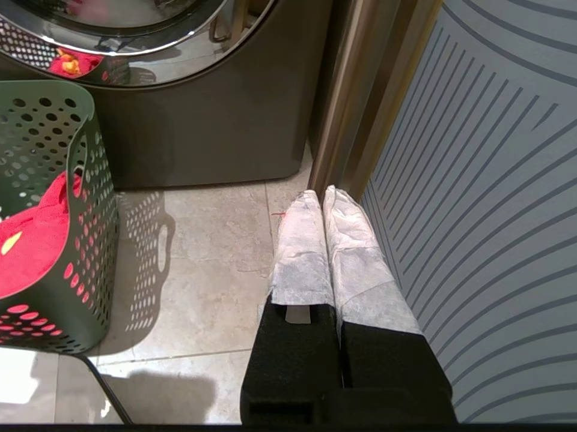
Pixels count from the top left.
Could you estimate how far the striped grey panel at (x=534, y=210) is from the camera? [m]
Somewhere near 0.210 metres.
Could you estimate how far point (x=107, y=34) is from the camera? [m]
Somewhere near 0.593 metres.
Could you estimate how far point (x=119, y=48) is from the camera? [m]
Somewhere near 0.597 metres.
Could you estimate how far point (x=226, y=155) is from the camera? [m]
Somewhere near 0.824 metres.
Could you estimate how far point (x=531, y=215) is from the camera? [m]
Somewhere near 0.212 metres.
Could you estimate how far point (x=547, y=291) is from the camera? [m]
Somewhere near 0.207 metres.
